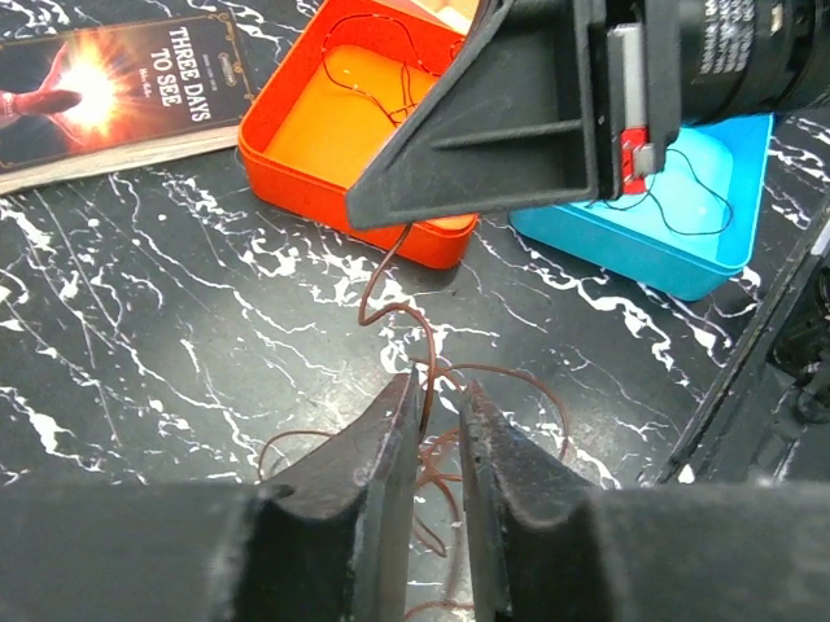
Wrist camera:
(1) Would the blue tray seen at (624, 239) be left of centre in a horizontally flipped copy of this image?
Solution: yes
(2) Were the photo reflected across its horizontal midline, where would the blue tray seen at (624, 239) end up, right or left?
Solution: right
